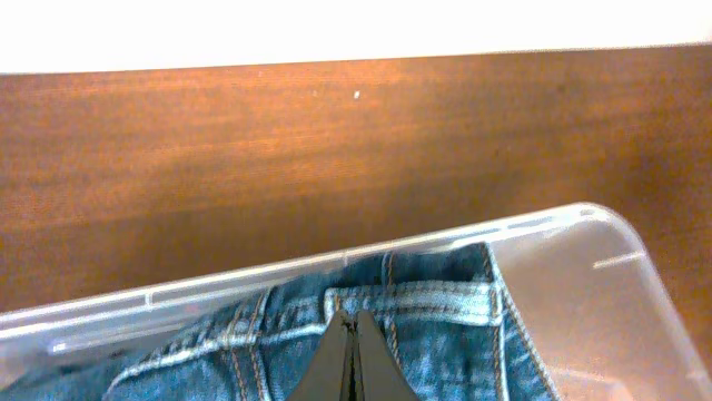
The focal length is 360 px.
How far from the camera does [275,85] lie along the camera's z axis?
1.165ft

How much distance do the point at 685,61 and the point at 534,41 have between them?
0.227 meters

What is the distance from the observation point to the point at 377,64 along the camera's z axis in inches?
15.12

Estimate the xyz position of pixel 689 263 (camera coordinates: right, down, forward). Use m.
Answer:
(0.325, 0.061, 0.350)

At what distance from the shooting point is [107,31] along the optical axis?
29.5cm

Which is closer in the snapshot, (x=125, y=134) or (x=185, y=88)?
(x=125, y=134)

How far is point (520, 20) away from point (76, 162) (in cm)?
44.2

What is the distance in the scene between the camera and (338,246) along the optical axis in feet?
0.998

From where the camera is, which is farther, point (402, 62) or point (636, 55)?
point (636, 55)

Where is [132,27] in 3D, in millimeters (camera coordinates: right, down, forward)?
(-186, -144, 296)

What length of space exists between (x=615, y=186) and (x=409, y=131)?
0.224 metres

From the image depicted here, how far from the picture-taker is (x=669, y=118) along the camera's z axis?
42.2 cm

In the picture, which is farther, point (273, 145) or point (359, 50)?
point (359, 50)

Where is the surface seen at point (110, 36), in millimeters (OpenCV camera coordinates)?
(-207, -139, 300)

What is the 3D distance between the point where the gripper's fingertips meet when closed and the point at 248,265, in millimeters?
211

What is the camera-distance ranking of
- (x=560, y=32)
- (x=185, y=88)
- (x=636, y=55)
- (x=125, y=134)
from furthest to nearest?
(x=636, y=55) → (x=560, y=32) → (x=185, y=88) → (x=125, y=134)

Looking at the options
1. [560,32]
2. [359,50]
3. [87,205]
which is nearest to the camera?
[87,205]

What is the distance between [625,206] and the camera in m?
0.365

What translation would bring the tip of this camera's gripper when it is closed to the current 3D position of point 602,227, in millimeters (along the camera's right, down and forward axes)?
(136, -19, 102)

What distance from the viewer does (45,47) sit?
29.8 cm

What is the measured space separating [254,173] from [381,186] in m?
0.113

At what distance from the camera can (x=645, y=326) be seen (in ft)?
1.045

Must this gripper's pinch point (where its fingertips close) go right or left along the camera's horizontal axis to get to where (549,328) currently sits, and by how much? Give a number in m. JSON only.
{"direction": "right", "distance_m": 0.163}

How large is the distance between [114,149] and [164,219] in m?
0.080

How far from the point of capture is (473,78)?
0.397 m

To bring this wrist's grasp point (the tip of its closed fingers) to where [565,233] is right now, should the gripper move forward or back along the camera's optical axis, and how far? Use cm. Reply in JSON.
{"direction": "forward", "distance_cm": 10.7}

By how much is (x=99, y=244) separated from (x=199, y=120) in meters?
0.131
